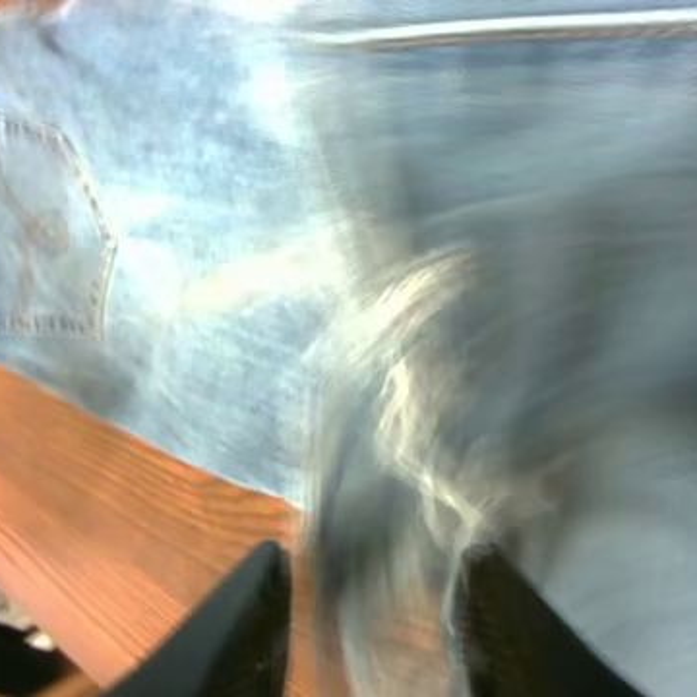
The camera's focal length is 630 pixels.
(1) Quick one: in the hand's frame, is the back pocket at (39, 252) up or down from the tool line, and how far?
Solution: down: 3.2 cm
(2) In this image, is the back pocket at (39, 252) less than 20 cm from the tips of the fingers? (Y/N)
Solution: N
